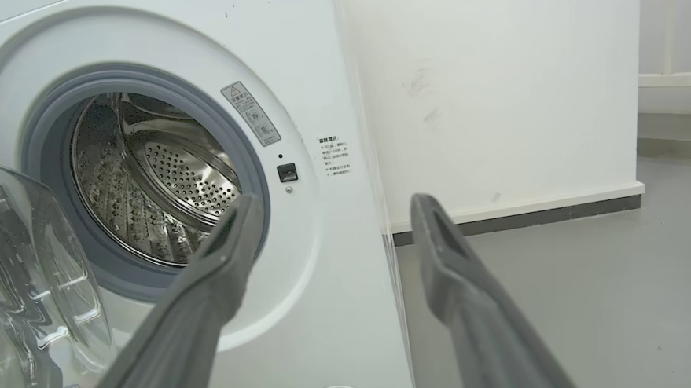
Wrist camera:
Q: Given the point at (439,22) and the point at (288,62), return the one closer to the camera.
A: The point at (288,62)
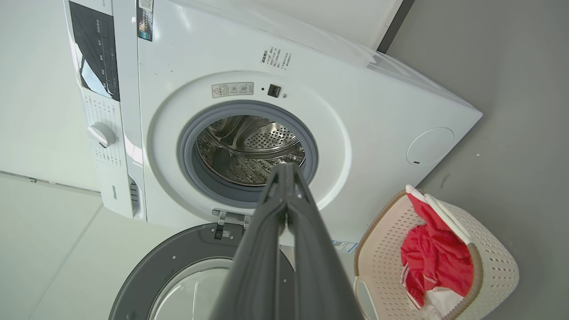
Q: Given the washing machine door at (147,275) and the pale basket at (493,262), return the one closer to the camera.
A: The pale basket
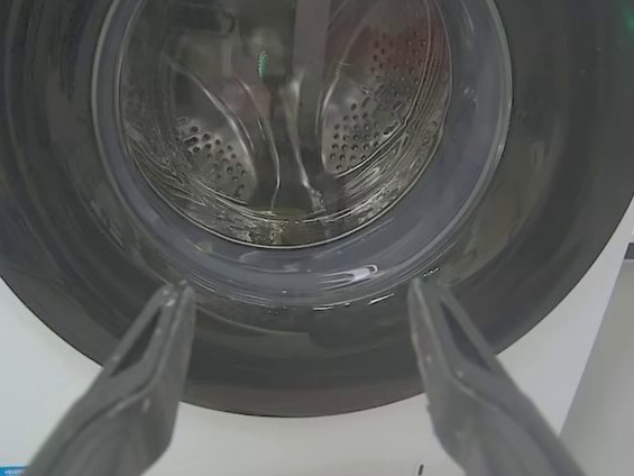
Q: Given the point at (392,211) and the door at (25,155), return the one closer to the camera.
A: The door at (25,155)
